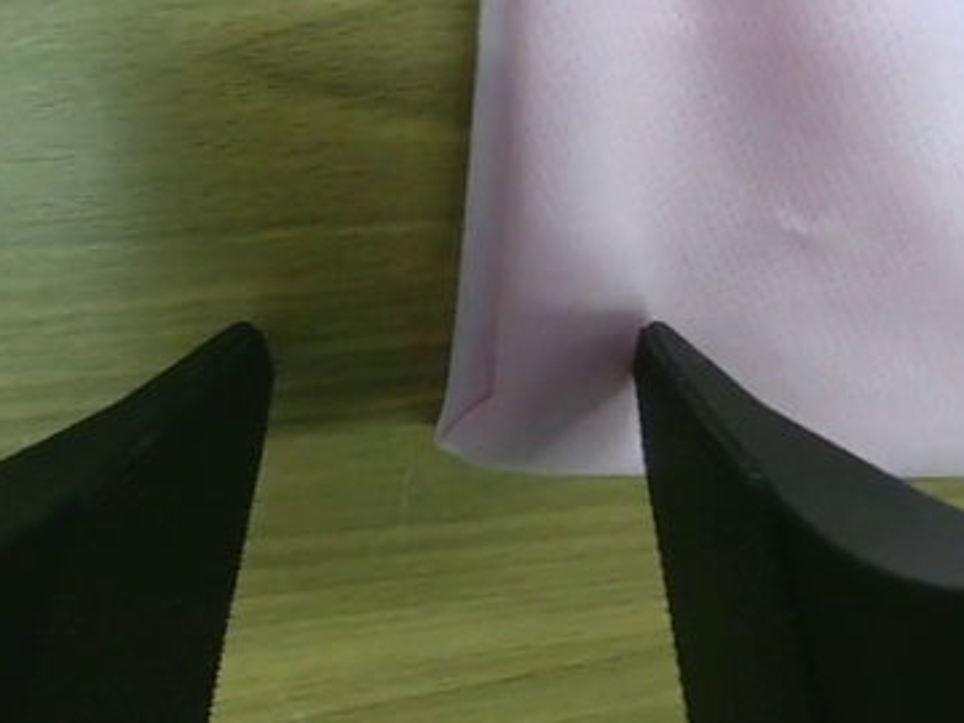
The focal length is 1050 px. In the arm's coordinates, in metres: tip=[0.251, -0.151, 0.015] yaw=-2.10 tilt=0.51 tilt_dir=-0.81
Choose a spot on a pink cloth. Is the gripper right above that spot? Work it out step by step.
Pink cloth: pixel (906, 73)
Where the gripper would land: (443, 314)
Gap right in the image ≈ 0.065 m
Gap up in the image ≈ 0.035 m
Image right, in the arm's axes = (cos(yaw), sin(yaw)) = (cos(-2.10), sin(-2.10)) = (-0.505, -0.863)
Image up, in the arm's axes = (-sin(yaw), cos(yaw)) = (0.863, -0.505)
Move = gap right × image right + gap up × image up = 0.065 × (-0.505, -0.863) + 0.035 × (0.863, -0.505) = (-0.003, -0.074) m
Goal = tip + move = (0.251, -0.151) + (-0.003, -0.074) = (0.248, -0.225) m
Length of the move = √((-0.003)² + (-0.074)²) = 0.074 m
Lined up (within 0.02 m)? 0.074 ≥ 0.02, so no
